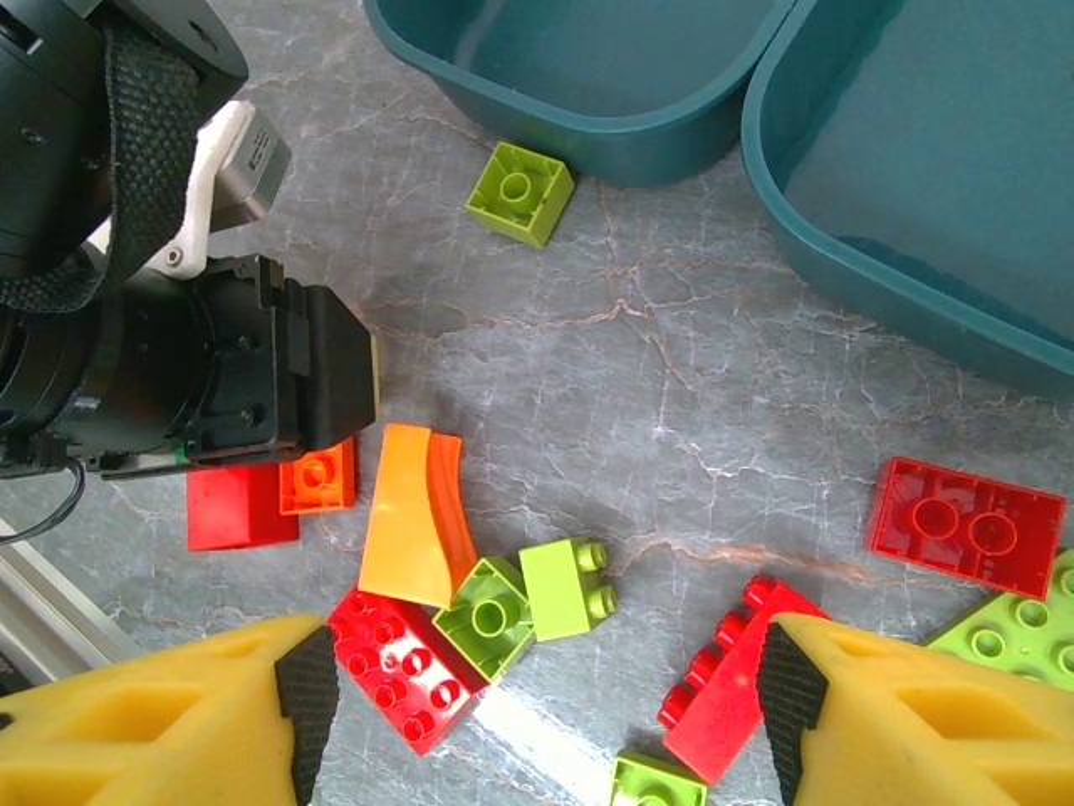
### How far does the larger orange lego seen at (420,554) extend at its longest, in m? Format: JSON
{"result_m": 0.062}

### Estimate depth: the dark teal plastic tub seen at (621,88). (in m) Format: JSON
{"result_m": 0.282}

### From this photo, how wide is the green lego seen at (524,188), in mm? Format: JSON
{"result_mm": 36}

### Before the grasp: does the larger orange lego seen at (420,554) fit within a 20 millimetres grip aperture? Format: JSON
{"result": false}

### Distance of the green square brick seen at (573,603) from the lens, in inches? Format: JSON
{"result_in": 8.7}

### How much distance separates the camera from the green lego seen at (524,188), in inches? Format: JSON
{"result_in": 10.8}

